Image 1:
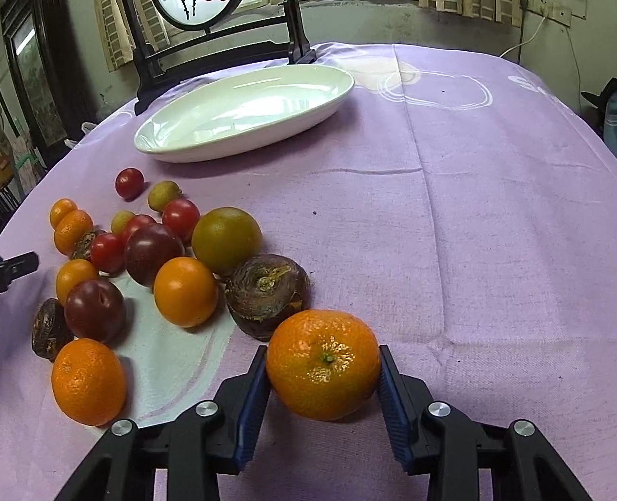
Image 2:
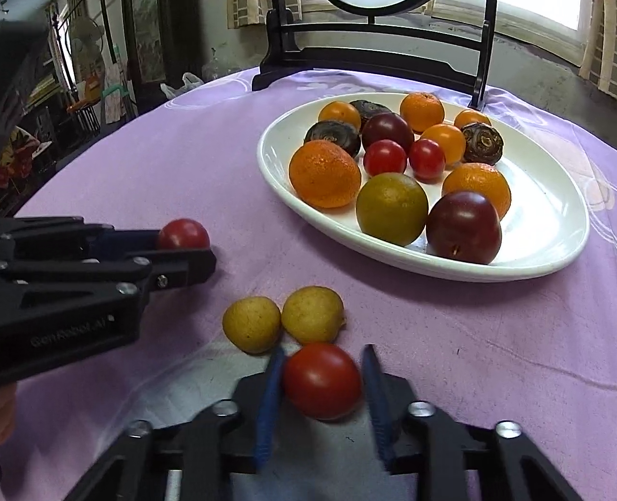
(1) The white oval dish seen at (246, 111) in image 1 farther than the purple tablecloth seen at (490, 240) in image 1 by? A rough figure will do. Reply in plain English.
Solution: Roughly 172 mm.
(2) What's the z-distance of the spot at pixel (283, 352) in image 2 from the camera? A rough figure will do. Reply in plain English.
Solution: Approximately 116 mm.
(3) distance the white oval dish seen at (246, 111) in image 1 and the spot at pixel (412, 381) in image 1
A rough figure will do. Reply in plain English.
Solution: I'd say 337 mm.
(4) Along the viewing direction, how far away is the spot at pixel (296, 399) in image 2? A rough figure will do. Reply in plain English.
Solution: The camera is 100 mm from the spot at pixel (296, 399) in image 2.
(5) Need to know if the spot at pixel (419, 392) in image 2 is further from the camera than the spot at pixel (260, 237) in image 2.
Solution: nope
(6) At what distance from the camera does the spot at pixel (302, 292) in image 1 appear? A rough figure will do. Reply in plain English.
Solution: 133 mm from the camera.
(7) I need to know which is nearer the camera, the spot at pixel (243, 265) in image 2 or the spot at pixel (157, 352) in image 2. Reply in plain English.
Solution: I'd say the spot at pixel (157, 352) in image 2.
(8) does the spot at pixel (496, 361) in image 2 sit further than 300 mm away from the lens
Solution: nope
